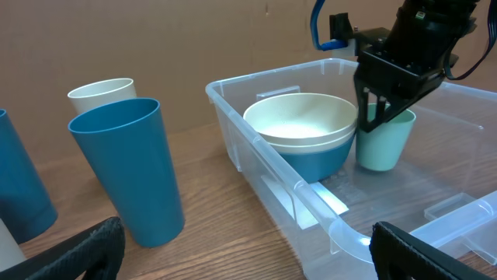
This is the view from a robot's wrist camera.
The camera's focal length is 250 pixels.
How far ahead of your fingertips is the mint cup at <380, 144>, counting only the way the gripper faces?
about 23.9 centimetres

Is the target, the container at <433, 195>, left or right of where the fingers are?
right

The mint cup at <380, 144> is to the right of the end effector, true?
yes

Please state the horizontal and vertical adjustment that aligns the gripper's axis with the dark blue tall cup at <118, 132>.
left by 11.9 centimetres, down by 2.2 centimetres

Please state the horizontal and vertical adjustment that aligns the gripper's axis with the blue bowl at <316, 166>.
right by 9.0 centimetres, down by 10.8 centimetres

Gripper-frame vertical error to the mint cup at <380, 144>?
down by 8.4 centimetres

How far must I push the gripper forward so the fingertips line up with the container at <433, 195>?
about 19.6 centimetres

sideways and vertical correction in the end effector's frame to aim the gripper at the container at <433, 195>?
right by 24.5 centimetres, down by 13.9 centimetres

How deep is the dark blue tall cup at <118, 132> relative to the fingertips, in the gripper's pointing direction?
about 13.8 centimetres

